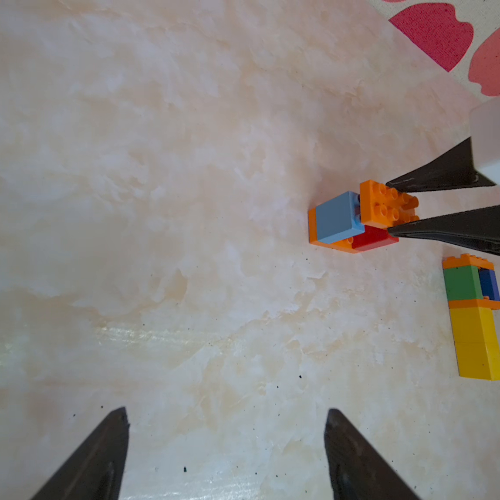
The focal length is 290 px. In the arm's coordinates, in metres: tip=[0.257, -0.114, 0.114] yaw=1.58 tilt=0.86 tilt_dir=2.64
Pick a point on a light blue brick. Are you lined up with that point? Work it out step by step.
Light blue brick: pixel (335, 218)
Spot straight below the gripper: (144, 381)
Offset right in the picture ≈ 0.145 m
Offset up in the picture ≈ 0.117 m
Picture right, in the arm's axes = (cos(yaw), sin(yaw)) = (cos(1.58), sin(1.58)) = (-0.009, 1.000)
Picture up, in the arm's axes = (-sin(yaw), cos(yaw)) = (-1.000, -0.009)
Move = offset right × picture right + offset up × picture up = 0.145 × (-0.009, 1.000) + 0.117 × (-1.000, -0.009) = (-0.118, 0.144) m
New position = tip + move = (0.257, -0.114) + (-0.118, 0.144) = (0.139, 0.030) m
Length of the move = √((-0.118)² + 0.144²) = 0.186 m
Lined up (within 0.02 m)? 0.186 ≥ 0.02, so no
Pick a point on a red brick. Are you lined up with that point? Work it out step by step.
Red brick: pixel (372, 240)
Spot straight below the gripper: (144, 381)
Offset right in the picture ≈ 0.191 m
Offset up in the picture ≈ 0.105 m
Picture right, in the arm's axes = (cos(yaw), sin(yaw)) = (cos(1.58), sin(1.58)) = (-0.009, 1.000)
Picture up, in the arm's axes = (-sin(yaw), cos(yaw)) = (-1.000, -0.009)
Move = offset right × picture right + offset up × picture up = 0.191 × (-0.009, 1.000) + 0.105 × (-1.000, -0.009) = (-0.107, 0.190) m
New position = tip + move = (0.257, -0.114) + (-0.107, 0.190) = (0.150, 0.076) m
Length of the move = √((-0.107)² + 0.190²) = 0.218 m
Lined up (within 0.02 m)? 0.218 ≥ 0.02, so no
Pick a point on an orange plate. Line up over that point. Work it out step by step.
Orange plate: pixel (311, 229)
Spot straight below the gripper: (144, 381)
Offset right in the picture ≈ 0.146 m
Offset up in the picture ≈ 0.117 m
Picture right, in the arm's axes = (cos(yaw), sin(yaw)) = (cos(1.58), sin(1.58)) = (-0.009, 1.000)
Picture up, in the arm's axes = (-sin(yaw), cos(yaw)) = (-1.000, -0.009)
Move = offset right × picture right + offset up × picture up = 0.146 × (-0.009, 1.000) + 0.117 × (-1.000, -0.009) = (-0.118, 0.145) m
New position = tip + move = (0.257, -0.114) + (-0.118, 0.145) = (0.139, 0.031) m
Length of the move = √((-0.118)² + 0.145²) = 0.187 m
Lined up already (within 0.02 m)? 0.187 ≥ 0.02, so no
